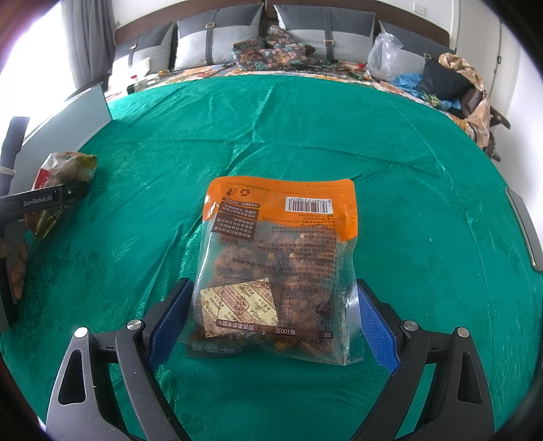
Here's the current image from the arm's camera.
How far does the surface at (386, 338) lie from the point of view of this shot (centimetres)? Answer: Somewhere near 6.3 cm.
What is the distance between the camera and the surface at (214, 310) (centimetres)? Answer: Its depth is about 9.0 cm.
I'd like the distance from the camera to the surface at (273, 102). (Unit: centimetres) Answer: 29.3 cm from the camera.
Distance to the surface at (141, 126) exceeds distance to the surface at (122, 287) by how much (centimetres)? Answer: It's 16.0 cm deeper.
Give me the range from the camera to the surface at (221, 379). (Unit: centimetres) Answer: The surface at (221, 379) sits about 8.5 cm away.
